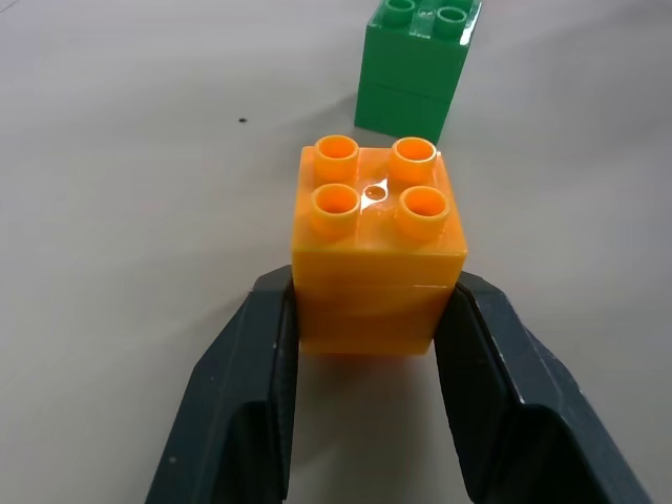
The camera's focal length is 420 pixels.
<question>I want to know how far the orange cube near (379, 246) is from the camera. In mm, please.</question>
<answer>76 millimetres</answer>
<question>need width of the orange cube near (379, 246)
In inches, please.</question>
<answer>1.2 inches</answer>
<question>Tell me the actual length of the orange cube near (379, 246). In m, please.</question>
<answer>0.047 metres</answer>
